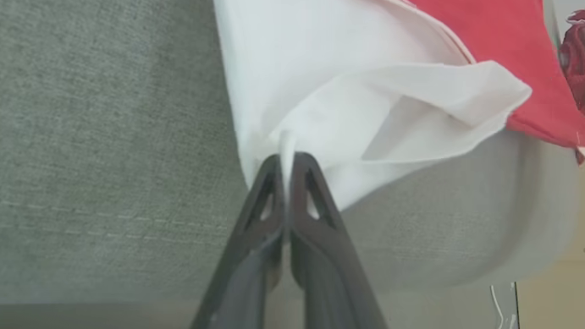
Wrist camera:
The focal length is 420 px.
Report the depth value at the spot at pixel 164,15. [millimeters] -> 134 millimeters.
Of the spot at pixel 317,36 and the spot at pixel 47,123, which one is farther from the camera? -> The spot at pixel 317,36.
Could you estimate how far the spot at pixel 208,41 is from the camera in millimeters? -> 146 millimeters.
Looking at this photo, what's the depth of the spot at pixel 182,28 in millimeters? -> 138 millimeters.
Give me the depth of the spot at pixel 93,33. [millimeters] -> 118 millimeters.
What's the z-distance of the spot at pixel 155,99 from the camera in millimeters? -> 134 millimeters.
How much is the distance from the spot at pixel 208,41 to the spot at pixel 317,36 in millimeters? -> 39 millimeters.
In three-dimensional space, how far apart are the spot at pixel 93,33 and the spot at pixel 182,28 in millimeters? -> 30 millimeters.
